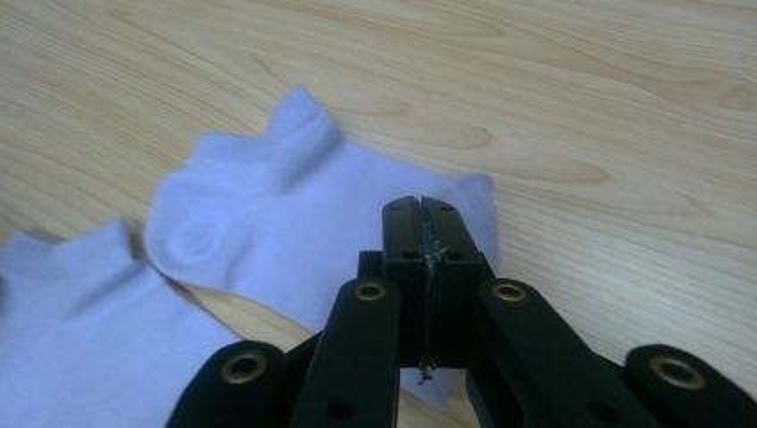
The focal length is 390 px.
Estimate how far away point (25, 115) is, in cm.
22.0
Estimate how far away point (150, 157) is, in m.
0.195
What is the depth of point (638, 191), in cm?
15.6
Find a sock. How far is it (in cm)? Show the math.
Location: (263, 222)
Edges: (283, 315), (363, 147)
Size in pixels = sqrt((363 - 283)**2 + (315 - 147)**2) = 186 px
Physical size ~ 8.1 cm
Depth = focal length * physical size / size in pixels = 390 * 8.1 / 186 = 17.0 cm
